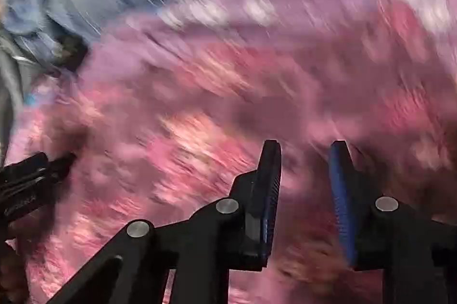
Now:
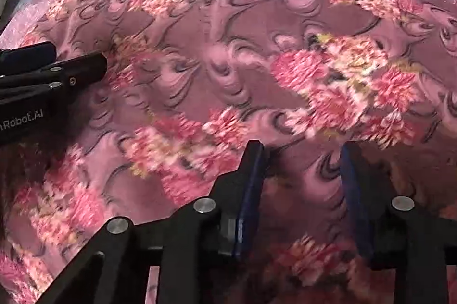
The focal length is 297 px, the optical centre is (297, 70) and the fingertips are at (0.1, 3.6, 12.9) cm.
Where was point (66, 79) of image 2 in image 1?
[49, 174]
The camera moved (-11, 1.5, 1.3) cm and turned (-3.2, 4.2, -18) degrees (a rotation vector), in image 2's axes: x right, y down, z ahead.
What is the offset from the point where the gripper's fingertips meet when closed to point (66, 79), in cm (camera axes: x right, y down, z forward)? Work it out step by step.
In image 1: (49, 174)
Lens distortion: too large to triangulate
Depth ≈ 13.5 cm
Right of the camera ≈ -13.6 cm
Down from the camera ≈ 0.6 cm
Offset = (right, down, depth) - fingertips = (-13.6, 0.6, 13.5) - (0.1, 3.6, 12.9) = (-13.7, -3.0, 0.6) cm
Between the fingers? no
